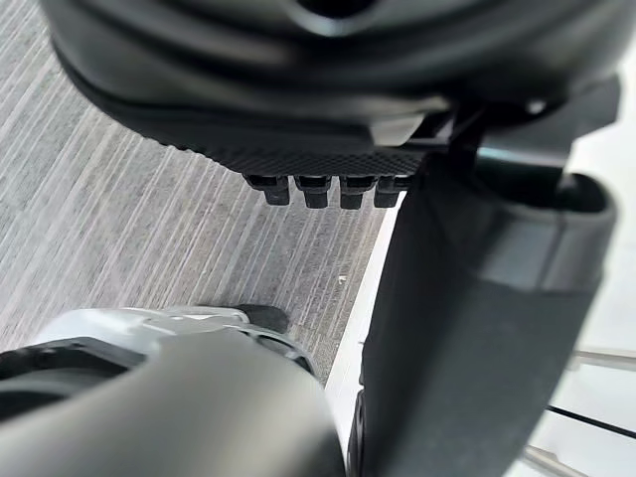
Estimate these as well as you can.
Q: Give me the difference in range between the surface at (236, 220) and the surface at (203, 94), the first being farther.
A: around 566 millimetres
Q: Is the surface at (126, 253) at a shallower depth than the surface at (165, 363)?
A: no
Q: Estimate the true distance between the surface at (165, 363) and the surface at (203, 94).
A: around 112 millimetres
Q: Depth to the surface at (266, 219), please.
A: around 629 millimetres
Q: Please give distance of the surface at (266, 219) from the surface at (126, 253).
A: around 268 millimetres
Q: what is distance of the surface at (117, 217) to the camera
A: around 562 millimetres
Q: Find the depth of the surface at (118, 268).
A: around 551 millimetres
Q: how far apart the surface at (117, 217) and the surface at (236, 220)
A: around 213 millimetres
